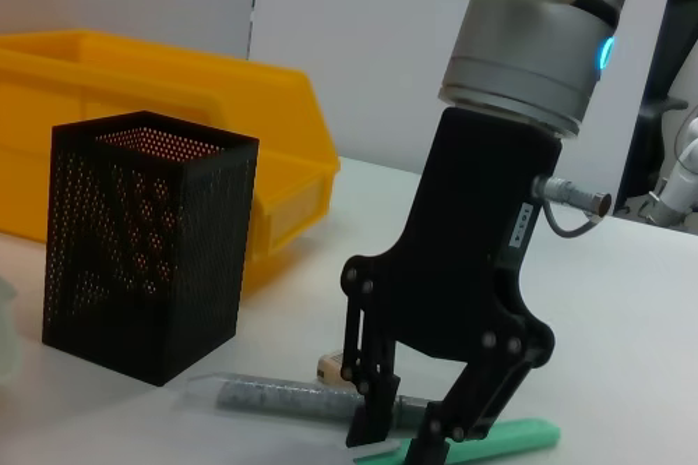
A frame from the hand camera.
1. Tell me the actual length of the pen holder. I need it in cm. Number only.
14
2. Would a 6 centimeters slot accommodate the pen holder widthwise? Answer yes or no.
No.
3. Camera distance of the pen holder in cm? Number only.
37
